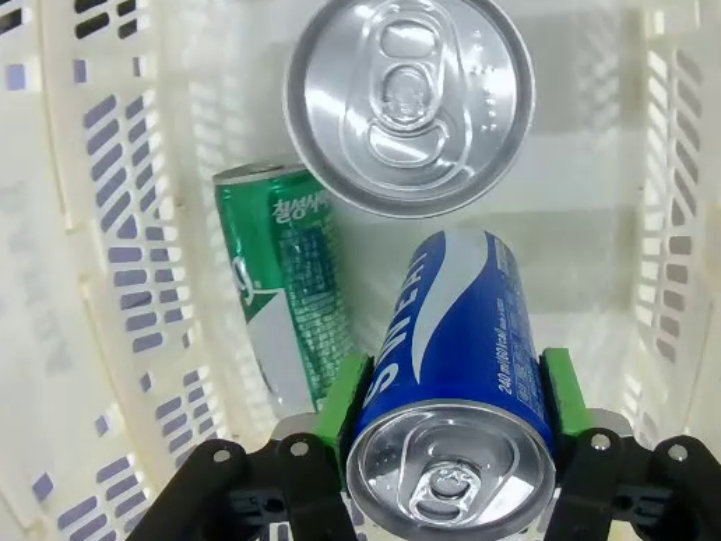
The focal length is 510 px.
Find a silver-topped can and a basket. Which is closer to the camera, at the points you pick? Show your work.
Silver-topped can: at (410, 91), depth ≈ 10.0 cm
Basket: at (686, 21), depth ≈ 14.8 cm
Depths: 10.0 < 14.8
Answer: silver-topped can
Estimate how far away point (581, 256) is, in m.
0.238
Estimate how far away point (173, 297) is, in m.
0.244
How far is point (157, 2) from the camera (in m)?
0.218
